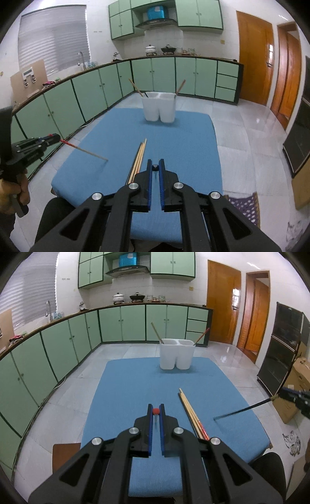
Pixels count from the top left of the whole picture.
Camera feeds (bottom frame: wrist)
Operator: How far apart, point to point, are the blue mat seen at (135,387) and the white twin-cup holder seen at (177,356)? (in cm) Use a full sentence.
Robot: The estimated distance from the white twin-cup holder seen at (177,356) to the blue mat seen at (135,387) is 22 cm.
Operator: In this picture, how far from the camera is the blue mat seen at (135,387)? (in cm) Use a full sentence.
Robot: The range from the camera to the blue mat seen at (135,387) is 43 cm.
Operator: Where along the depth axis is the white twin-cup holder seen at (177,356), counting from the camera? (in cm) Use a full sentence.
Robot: The camera is separated from the white twin-cup holder seen at (177,356) by 50 cm.
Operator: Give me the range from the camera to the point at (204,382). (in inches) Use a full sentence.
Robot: The range from the camera to the point at (204,382) is 18 in.
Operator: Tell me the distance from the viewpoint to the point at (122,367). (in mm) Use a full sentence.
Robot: The distance between the lens and the point at (122,367) is 547 mm.
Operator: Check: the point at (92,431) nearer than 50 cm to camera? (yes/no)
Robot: yes
